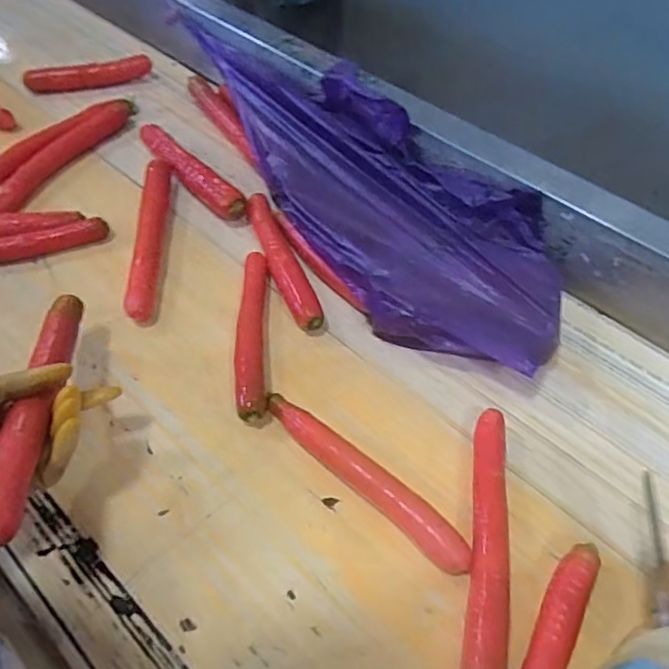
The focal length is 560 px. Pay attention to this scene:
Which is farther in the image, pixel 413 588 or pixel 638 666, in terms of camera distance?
pixel 413 588

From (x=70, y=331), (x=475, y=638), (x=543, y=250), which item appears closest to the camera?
(x=475, y=638)

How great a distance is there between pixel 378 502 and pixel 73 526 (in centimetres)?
29.2

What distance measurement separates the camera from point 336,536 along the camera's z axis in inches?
21.16

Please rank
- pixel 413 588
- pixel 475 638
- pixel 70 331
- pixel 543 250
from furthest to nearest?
pixel 543 250 > pixel 70 331 > pixel 413 588 > pixel 475 638

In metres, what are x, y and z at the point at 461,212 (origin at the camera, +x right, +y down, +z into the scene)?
(0.165, -0.159, 0.734)

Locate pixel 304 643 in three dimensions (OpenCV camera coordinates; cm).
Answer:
(-2.5, 26.5, 48.4)

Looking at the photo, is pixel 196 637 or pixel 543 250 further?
pixel 543 250

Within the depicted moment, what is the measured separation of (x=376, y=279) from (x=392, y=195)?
155 millimetres

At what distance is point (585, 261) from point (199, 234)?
0.51 meters

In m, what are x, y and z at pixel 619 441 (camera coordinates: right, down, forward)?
(0.306, 0.115, 0.607)

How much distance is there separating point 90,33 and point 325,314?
896mm

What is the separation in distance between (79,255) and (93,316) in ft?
0.36

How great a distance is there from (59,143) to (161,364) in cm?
49.9

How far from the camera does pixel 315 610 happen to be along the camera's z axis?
49.9 centimetres

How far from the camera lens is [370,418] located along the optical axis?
0.63 m

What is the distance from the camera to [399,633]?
491 mm

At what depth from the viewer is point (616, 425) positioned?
2.030 ft

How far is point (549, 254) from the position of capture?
0.73 metres

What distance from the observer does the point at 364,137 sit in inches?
31.08

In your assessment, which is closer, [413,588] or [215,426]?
[413,588]

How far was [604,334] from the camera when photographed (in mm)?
694

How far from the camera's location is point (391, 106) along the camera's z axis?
748 mm
